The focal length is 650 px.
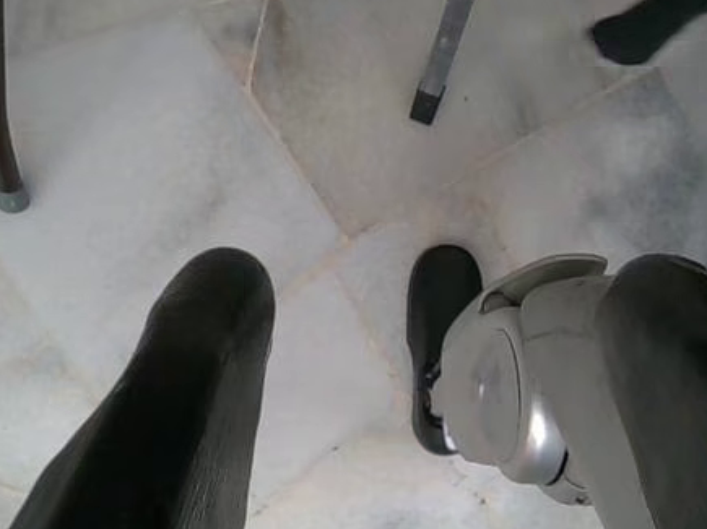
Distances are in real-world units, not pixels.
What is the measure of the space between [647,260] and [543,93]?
512 millimetres

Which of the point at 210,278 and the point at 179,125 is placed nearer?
the point at 210,278

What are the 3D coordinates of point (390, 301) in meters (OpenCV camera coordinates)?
(0.035, 0.033, 0.586)

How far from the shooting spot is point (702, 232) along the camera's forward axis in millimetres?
576

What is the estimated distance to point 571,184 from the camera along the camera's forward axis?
0.577 metres

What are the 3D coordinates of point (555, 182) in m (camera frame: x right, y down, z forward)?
(0.182, -0.073, 0.578)

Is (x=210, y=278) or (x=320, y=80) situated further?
(x=320, y=80)

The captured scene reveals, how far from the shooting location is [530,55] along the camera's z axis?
1.878 feet

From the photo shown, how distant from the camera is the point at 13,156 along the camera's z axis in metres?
0.539

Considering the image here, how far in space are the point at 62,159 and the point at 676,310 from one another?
58.8 centimetres

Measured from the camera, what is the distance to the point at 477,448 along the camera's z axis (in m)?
0.316

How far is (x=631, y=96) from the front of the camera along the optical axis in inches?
22.51

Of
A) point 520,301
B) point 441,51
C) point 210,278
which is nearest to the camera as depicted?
point 210,278

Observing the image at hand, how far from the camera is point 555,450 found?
0.245 meters

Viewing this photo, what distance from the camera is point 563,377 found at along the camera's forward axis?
8.42 inches

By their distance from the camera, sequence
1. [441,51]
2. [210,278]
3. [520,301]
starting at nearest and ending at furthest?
[210,278]
[520,301]
[441,51]

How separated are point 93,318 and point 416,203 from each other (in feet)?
1.001

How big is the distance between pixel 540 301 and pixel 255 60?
0.410 metres

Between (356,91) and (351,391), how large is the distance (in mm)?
267

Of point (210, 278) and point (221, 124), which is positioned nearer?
point (210, 278)

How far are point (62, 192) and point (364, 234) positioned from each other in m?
0.267

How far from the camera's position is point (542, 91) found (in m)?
0.574

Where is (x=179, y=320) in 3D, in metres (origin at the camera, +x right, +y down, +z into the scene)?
(-0.021, 0.007, 0.081)
